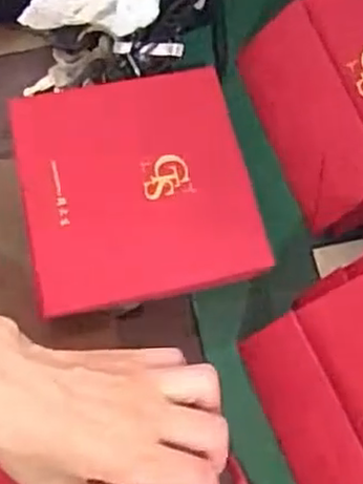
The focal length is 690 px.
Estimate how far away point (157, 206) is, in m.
0.424
